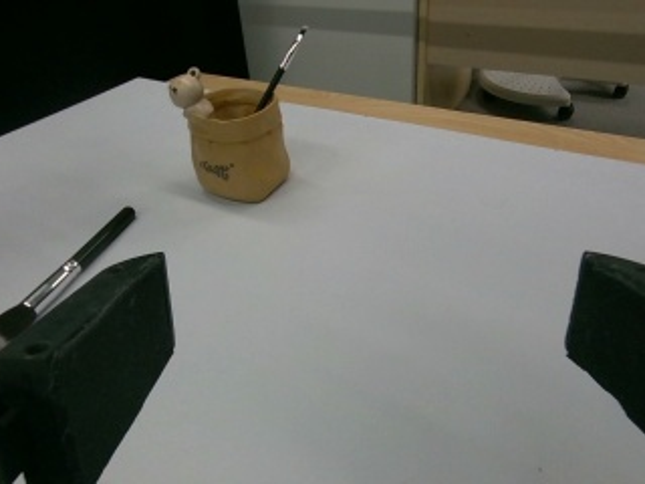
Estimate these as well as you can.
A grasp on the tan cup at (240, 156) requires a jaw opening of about 7.5 centimetres.
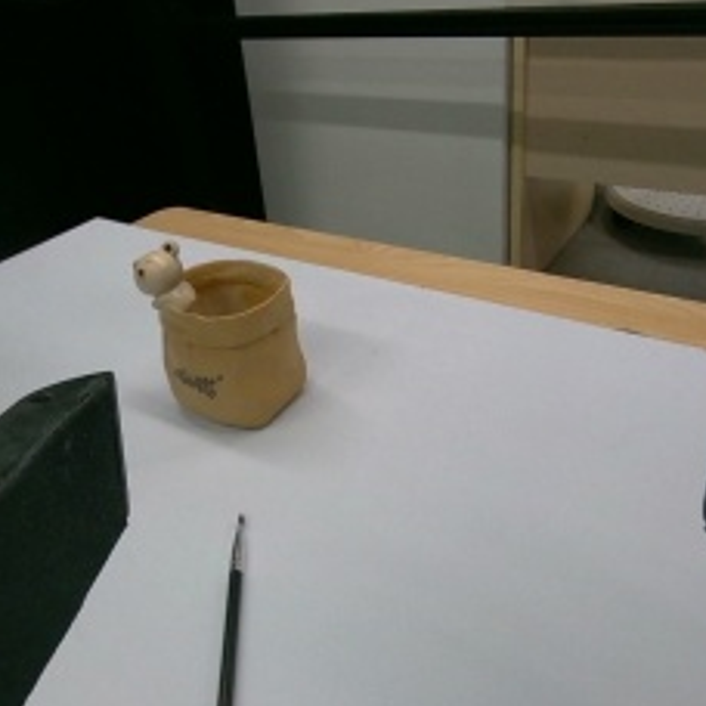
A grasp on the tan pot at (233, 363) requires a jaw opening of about 7.6 centimetres.
